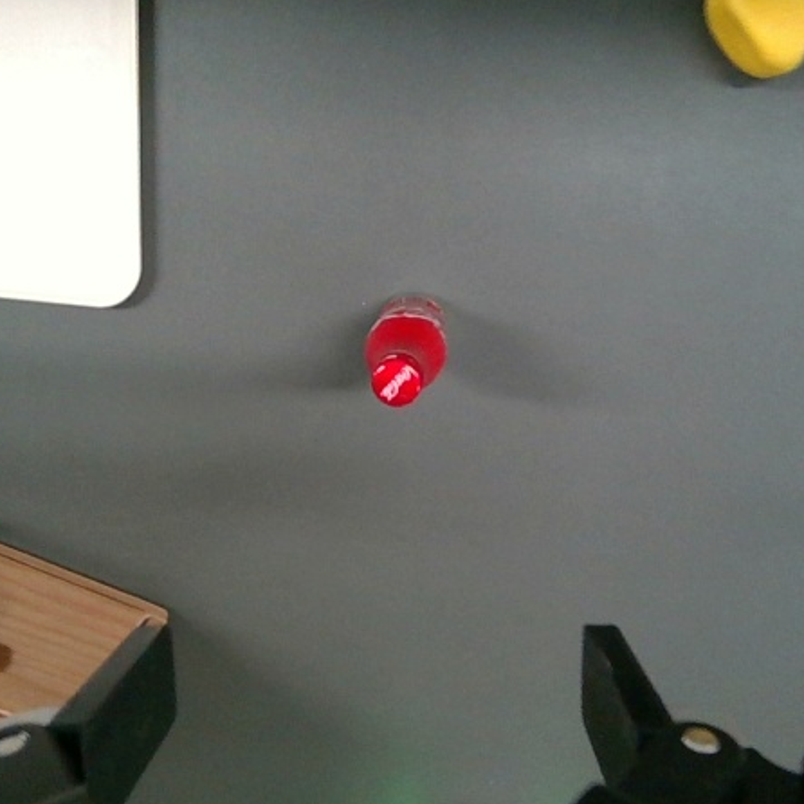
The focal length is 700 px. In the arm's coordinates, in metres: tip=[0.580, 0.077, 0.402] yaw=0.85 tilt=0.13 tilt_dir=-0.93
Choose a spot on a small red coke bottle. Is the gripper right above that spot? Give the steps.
Small red coke bottle: pixel (408, 339)
Spot straight below the gripper: (408, 388)
Gap right in the picture ≈ -0.002 m
Gap up in the picture ≈ 0.020 m
Picture right, in the arm's axes = (cos(yaw), sin(yaw)) = (cos(0.85), sin(0.85)) = (0.660, 0.751)
Picture up, in the arm's axes = (-sin(yaw), cos(yaw)) = (-0.751, 0.660)
Move = gap right * picture right + gap up * picture up = -0.002 * (0.660, 0.751) + 0.020 * (-0.751, 0.660) = (-0.016, 0.012) m
Goal = tip + move = (0.580, 0.077) + (-0.016, 0.012) = (0.564, 0.089) m
Distance to move = sqrt((-0.016)^2 + 0.012^2) = 0.02000 m
Lined up (within 0.02 m)? 0.02000 >= 0.02, so no
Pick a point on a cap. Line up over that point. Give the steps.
Cap: pixel (395, 379)
Spot straight below the gripper: (408, 388)
Gap right in the picture ≈ -0.007 m
Gap up in the picture ≈ 0.005 m
Picture right, in the arm's axes = (cos(yaw), sin(yaw)) = (cos(0.85), sin(0.85)) = (0.660, 0.751)
Picture up, in the arm's axes = (-sin(yaw), cos(yaw)) = (-0.751, 0.660)
Move = gap right * picture right + gap up * picture up = -0.007 * (0.660, 0.751) + 0.005 * (-0.751, 0.660) = (-0.008, -0.002) m
Goal = tip + move = (0.580, 0.077) + (-0.008, -0.002) = (0.572, 0.075) m
Distance to move = sqrt((-0.008)^2 + (-0.002)^2) = 0.008 m
Already lined up (within 0.02 m)? 0.008 < 0.02, so yes
